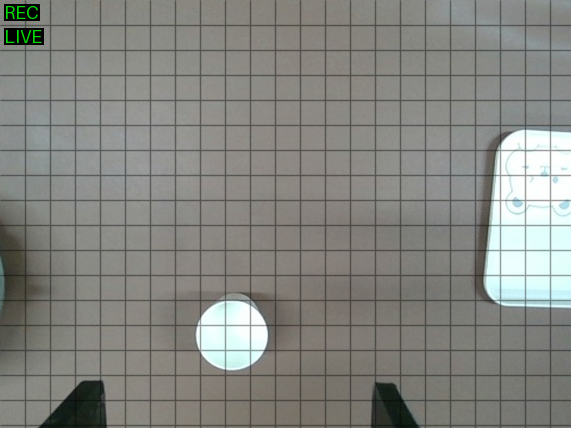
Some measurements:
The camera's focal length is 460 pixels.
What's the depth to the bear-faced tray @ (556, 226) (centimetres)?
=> The bear-faced tray @ (556, 226) sits about 59.1 centimetres away.
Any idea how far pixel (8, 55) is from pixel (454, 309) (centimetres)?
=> About 62.8 centimetres apart.
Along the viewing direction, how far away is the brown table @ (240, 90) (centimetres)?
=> 54.9 centimetres, roughly.
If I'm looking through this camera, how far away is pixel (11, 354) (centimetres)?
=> About 54.2 centimetres.
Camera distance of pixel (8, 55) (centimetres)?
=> That's 52.3 centimetres.
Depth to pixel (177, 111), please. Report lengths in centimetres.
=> I'd estimate 54.4 centimetres.
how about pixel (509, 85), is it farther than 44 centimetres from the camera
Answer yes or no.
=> yes
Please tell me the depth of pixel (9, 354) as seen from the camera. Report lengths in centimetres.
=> About 54.2 centimetres from the camera.
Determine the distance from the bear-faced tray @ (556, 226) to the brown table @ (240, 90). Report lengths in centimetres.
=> Straight line: 43.5 centimetres.
